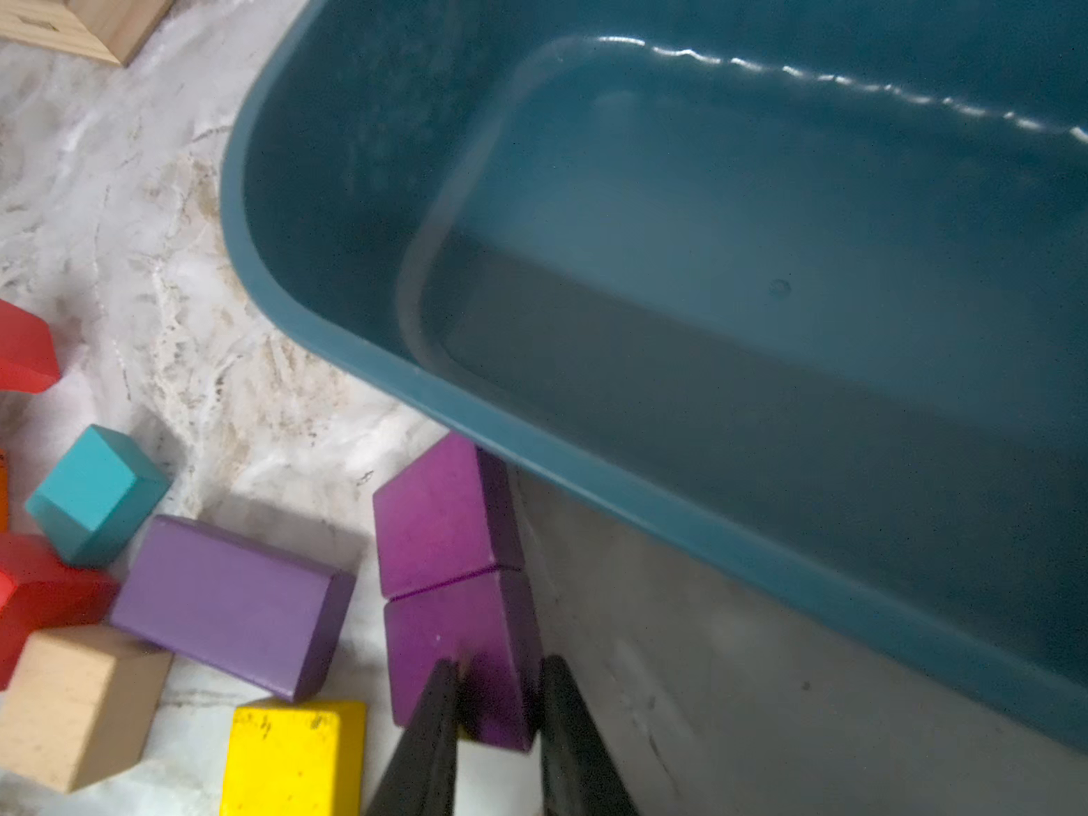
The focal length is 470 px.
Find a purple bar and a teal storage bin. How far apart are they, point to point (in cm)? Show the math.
Purple bar: pixel (243, 605), depth ≈ 12.4 cm
Teal storage bin: pixel (768, 259), depth ≈ 13.7 cm
Offset across the image ≈ 17.1 cm
Depth offset = 13.7 − 12.4 = 1.3 cm
Total distance = √(offset across the image² + depth offset²) = √(17.1² + 1.3²) = 17.1 cm
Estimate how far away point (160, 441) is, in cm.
16.1
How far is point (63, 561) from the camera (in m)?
0.138
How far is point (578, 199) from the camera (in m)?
0.154
